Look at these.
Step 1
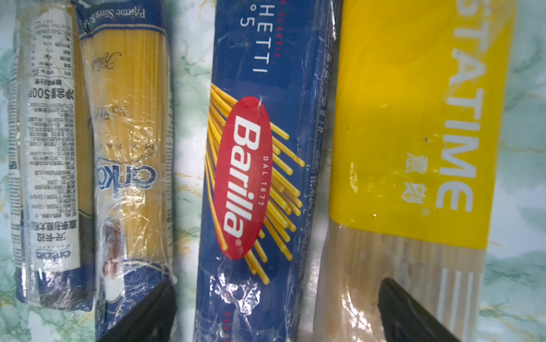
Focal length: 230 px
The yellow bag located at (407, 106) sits 107 millimeters from the camera.
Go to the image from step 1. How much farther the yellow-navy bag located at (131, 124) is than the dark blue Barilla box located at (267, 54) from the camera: 43 millimeters.
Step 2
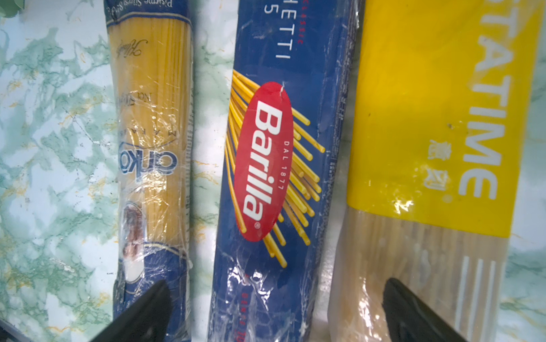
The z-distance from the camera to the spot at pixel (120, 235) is 181 millimeters.
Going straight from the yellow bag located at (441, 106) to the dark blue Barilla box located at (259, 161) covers 92 millimeters.
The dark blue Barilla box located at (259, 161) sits 126 millimeters from the camera.
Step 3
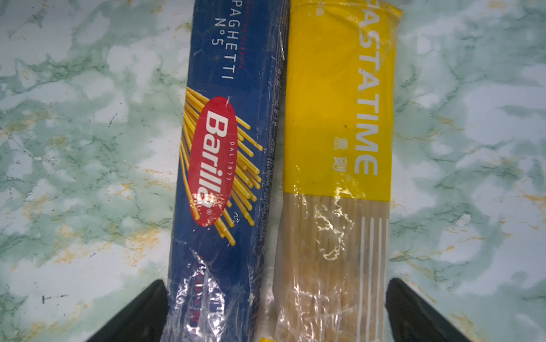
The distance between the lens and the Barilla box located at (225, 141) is 155 millimeters.
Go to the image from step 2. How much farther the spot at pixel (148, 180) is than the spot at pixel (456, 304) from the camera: 64 millimeters.
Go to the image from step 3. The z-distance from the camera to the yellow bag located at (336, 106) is 154 millimeters.
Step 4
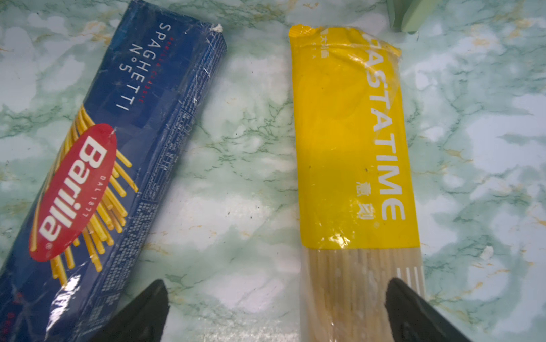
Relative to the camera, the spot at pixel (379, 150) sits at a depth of 146 millimeters.
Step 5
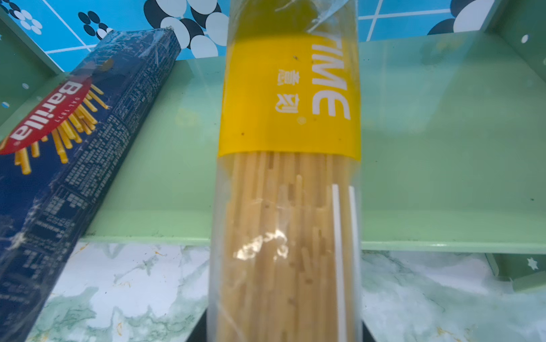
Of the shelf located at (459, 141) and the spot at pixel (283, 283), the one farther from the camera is the shelf located at (459, 141).
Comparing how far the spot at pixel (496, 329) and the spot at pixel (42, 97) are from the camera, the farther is the spot at pixel (42, 97).
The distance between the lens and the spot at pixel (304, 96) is 79 millimeters.
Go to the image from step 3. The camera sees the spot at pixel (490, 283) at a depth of 162 millimeters.
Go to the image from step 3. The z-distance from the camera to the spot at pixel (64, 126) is 226 millimeters.
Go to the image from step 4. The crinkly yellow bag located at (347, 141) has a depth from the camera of 147 millimeters.
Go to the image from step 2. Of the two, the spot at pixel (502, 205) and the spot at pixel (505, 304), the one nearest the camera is the spot at pixel (502, 205).
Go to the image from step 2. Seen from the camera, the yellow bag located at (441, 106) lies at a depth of 105 millimeters.
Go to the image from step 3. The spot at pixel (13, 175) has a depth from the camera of 233 millimeters.
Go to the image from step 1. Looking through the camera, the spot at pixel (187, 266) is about 192 millimeters away.
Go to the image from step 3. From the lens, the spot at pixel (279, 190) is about 189 millimeters away.
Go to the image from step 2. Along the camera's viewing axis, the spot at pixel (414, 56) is 108 millimeters out.
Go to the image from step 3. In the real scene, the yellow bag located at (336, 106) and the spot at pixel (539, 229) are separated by 167 millimeters, point to point.
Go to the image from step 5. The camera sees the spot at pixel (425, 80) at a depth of 185 millimeters.
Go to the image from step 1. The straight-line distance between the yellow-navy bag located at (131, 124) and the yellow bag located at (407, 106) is 177 millimeters.
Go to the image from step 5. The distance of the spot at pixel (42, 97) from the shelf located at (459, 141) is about 414 millimeters.
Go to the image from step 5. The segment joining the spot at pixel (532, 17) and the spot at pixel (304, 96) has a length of 238 millimeters.
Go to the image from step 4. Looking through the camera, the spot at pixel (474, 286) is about 161 millimeters away.
